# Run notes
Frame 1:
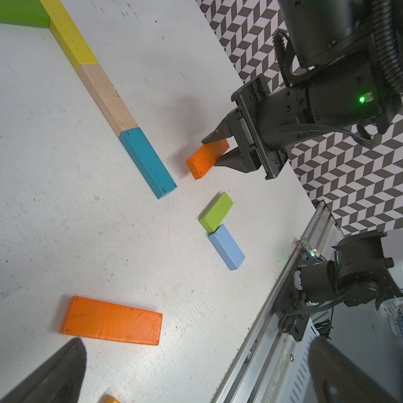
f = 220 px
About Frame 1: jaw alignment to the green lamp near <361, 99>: 0.146m to the right, 0.083m up
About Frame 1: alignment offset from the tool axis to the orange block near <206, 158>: 0.030m to the right, 0.012m up
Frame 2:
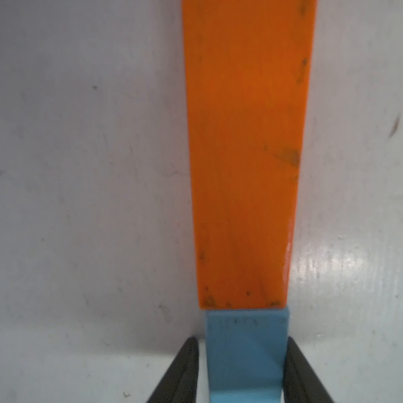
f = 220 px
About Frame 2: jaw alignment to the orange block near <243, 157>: 0.004m to the right, 0.073m up
